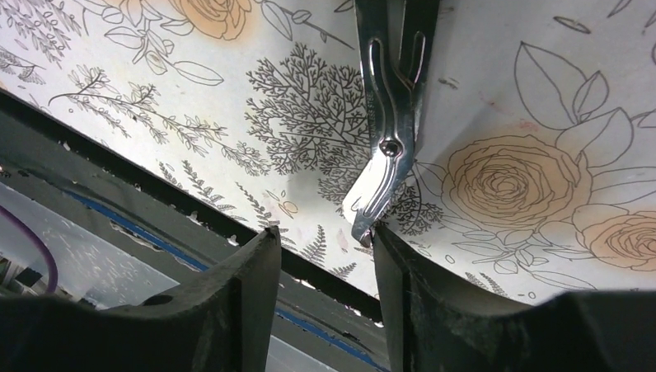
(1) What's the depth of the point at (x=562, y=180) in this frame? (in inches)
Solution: 3.9 in
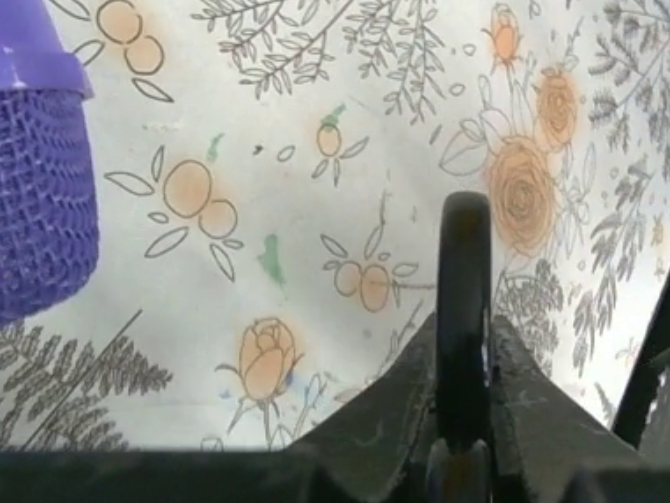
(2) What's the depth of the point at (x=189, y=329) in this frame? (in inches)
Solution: 6.8 in
